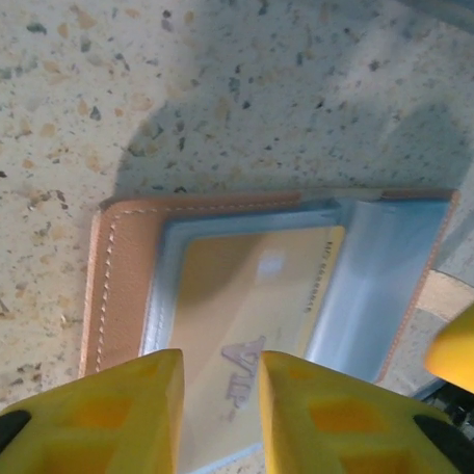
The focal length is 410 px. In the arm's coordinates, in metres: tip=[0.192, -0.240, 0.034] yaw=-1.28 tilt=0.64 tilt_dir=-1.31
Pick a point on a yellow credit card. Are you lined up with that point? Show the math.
Yellow credit card: at (245, 287)
Going straight down, the gripper lands at: (188, 338)
Error right in the image ≈ 0.017 m
Error up in the image ≈ 0.009 m
Image right, in the arm's axes = (cos(yaw), sin(yaw)) = (cos(-1.28), sin(-1.28)) = (0.287, -0.958)
Image up, in the arm's axes = (-sin(yaw), cos(yaw)) = (0.958, 0.287)
Move = error right · image right + error up · image up = 0.017 · (0.287, -0.958) + 0.009 · (0.958, 0.287) = (0.014, -0.014) m
Target = tip + move = (0.192, -0.240) + (0.014, -0.014) = (0.206, -0.254) m
Length of the move = √(0.014² + (-0.014)²) = 0.01980 m
Lined up (within 0.02 m)? 0.01980 < 0.02, so yes
